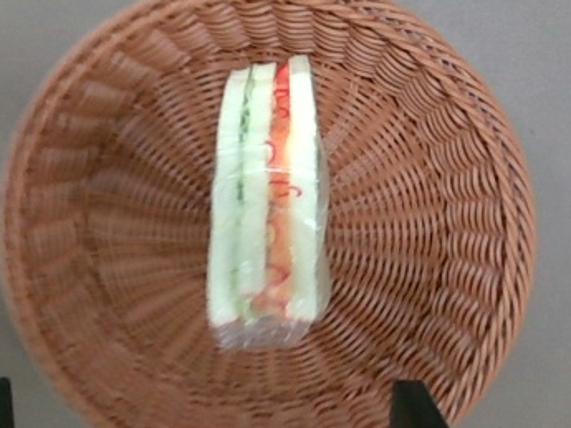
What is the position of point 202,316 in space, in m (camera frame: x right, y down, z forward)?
(-0.052, 0.064, 0.402)

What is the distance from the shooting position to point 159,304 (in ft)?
1.318

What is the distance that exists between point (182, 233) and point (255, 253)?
0.388 feet

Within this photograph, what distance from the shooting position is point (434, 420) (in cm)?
12.9

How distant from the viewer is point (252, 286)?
278 mm

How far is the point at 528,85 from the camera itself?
381 millimetres

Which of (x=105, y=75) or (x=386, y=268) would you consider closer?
(x=105, y=75)

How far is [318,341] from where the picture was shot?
0.402 metres

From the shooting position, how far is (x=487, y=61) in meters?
0.378

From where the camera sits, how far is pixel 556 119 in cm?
38.5

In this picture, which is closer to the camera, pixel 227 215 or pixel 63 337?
pixel 227 215

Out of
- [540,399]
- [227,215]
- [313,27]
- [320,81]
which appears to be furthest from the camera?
[540,399]

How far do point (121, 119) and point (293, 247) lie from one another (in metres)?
0.154

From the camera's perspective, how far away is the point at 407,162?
14.87 inches

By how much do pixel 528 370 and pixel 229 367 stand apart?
0.625 ft

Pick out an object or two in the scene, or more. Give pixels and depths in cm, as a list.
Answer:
- basket (76, 273): 38.9 cm
- sandwich (270, 204): 29.2 cm

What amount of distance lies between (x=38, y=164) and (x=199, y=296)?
12.5 centimetres

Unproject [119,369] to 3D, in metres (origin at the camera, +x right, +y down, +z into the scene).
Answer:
(-0.102, 0.095, 0.394)
